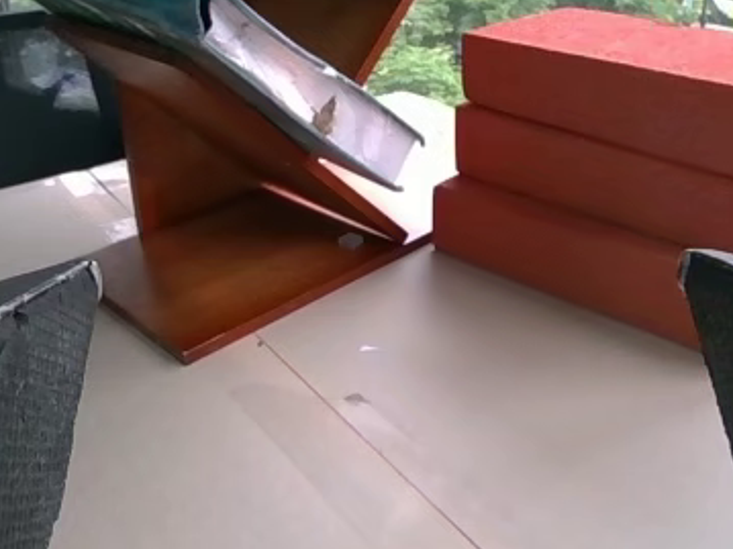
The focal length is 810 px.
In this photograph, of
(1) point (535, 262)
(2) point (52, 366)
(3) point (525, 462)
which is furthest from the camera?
(1) point (535, 262)

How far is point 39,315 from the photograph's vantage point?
3.27 inches

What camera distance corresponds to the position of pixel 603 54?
1.458 feet

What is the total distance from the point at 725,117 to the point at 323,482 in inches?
10.38

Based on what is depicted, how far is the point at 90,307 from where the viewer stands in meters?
0.099

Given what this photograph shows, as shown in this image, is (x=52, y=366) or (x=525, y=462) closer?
(x=52, y=366)

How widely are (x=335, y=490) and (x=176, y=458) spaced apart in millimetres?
83

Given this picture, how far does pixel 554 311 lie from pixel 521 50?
160 mm

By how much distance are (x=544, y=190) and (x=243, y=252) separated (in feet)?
0.687

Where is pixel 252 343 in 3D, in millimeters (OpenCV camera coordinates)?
(-69, 41, 486)

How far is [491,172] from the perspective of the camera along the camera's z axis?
1.734 ft

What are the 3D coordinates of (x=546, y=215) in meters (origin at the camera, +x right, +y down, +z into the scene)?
(0.109, -0.037, 0.497)

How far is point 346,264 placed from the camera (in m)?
0.544

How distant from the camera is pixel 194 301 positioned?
513 mm

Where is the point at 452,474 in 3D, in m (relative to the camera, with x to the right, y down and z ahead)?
(0.039, 0.093, 0.390)

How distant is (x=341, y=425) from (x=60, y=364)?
341 mm

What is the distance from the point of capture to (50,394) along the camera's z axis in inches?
3.37

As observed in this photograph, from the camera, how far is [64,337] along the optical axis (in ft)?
0.294

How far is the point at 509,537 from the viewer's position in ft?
1.173

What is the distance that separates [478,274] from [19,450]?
48.1cm

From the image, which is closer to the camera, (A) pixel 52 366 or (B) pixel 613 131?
(A) pixel 52 366

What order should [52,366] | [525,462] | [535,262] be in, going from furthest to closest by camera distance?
[535,262] → [525,462] → [52,366]

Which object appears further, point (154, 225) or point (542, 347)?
point (154, 225)
